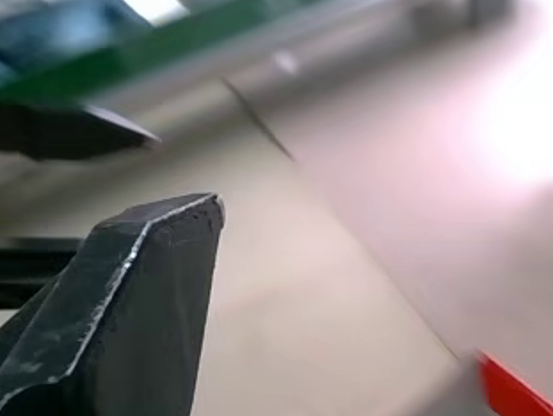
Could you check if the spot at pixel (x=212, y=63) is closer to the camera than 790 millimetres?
yes

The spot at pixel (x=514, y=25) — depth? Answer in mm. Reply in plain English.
Roughly 532 millimetres from the viewpoint.

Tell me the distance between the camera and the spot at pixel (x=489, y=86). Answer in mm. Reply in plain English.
Roughly 481 millimetres from the viewpoint.

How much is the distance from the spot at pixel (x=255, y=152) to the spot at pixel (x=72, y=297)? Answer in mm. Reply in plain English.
approx 418 millimetres

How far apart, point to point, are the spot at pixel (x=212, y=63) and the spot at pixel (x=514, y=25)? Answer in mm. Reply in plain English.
About 237 millimetres.

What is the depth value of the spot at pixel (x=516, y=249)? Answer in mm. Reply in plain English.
The depth is 370 millimetres.

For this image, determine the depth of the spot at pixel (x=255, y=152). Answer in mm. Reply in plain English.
I'd say 486 millimetres.

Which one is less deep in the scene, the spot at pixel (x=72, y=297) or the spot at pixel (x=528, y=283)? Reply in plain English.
The closer one is the spot at pixel (x=72, y=297).

